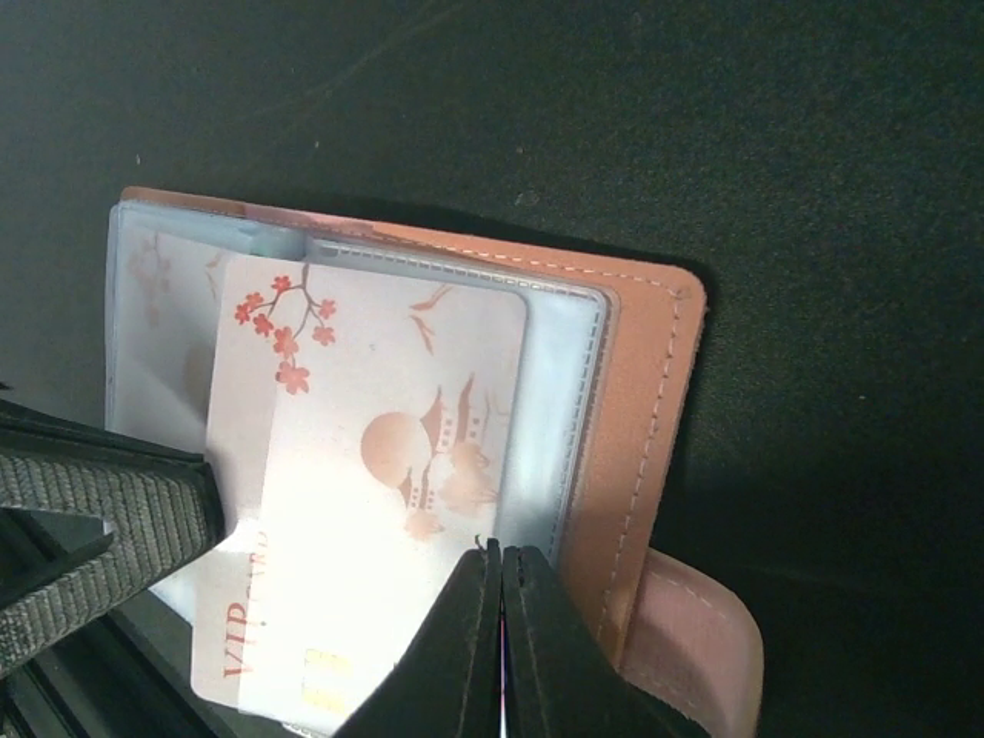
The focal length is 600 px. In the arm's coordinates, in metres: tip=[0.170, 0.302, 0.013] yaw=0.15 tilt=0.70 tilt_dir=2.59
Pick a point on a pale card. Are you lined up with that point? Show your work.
Pale card: pixel (385, 462)
Going straight down, the gripper lands at: (503, 580)
Offset right in the picture ≈ -0.024 m
Offset up in the picture ≈ 0.018 m
Picture right, in the arm's axes = (cos(yaw), sin(yaw)) = (cos(0.15), sin(0.15)) = (0.989, 0.149)
Picture up, in the arm's axes = (-sin(yaw), cos(yaw)) = (-0.149, 0.989)
Move = offset right · picture right + offset up · picture up = -0.024 · (0.989, 0.149) + 0.018 · (-0.149, 0.989) = (-0.026, 0.014) m
Goal = tip + move = (0.170, 0.302) + (-0.026, 0.014) = (0.144, 0.316) m
Distance to move = √((-0.026)² + 0.014²) = 0.030 m
Lined up (within 0.02 m)? 0.030 ≥ 0.02, so no
